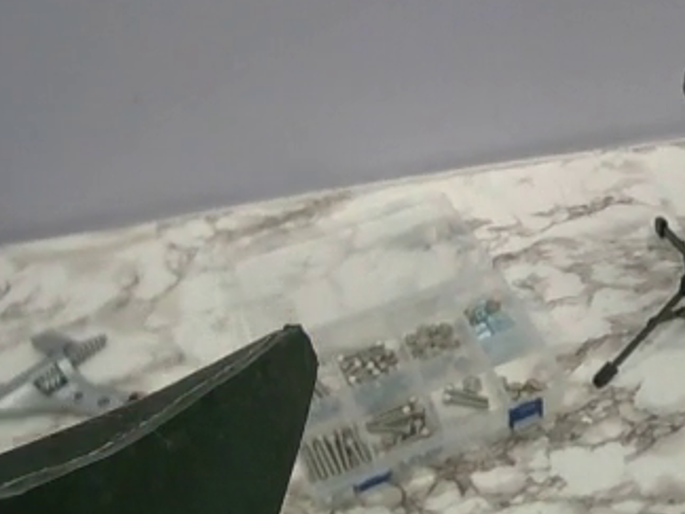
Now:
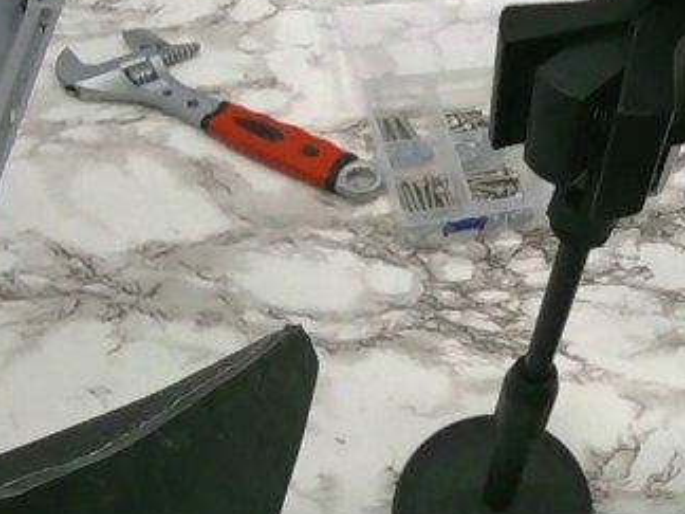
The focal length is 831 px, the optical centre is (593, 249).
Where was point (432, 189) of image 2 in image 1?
[343, 442]
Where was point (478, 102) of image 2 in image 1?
[380, 335]
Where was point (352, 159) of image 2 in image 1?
hidden
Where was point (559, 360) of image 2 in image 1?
out of view
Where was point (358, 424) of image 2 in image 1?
out of view
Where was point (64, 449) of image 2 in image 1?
on the gripper
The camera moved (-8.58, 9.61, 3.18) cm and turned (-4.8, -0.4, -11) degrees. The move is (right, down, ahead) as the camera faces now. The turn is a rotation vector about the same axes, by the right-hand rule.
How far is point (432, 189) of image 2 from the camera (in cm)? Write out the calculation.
In image 1: (343, 442)
Lens distortion: small
Corrected for the turn = (343, 442) rotated by (4.8, 0.4, 11) degrees = (327, 320)
Shift in y = 320 - 189 = 131 px
Pixels from centre = 320 - 249 = 71 px
Depth = (focal length × move down - pixels from centre × move ahead) / shift = (831 × 9.61 - 71 × 3.18) / 131 = (7985.91 - 225.78) / 131 = 7760.13 / 131 = 59.2 cm
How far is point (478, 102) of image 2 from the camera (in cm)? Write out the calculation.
In image 1: (380, 335)
Lens distortion: small
Corrected for the turn = (380, 335) rotated by (4.8, 0.4, 11) degrees = (381, 224)
Shift in y = 224 - 102 = 122 px
Pixels from centre = 224 - 249 = -25 px
Depth = (focal length × move down - pixels from centre × move ahead) / shift = (831 × 9.61 - (-25) × 3.18) / 122 = (7985.91 - (-79.5)) / 122 = 8065.41 / 122 = 66.1 cm
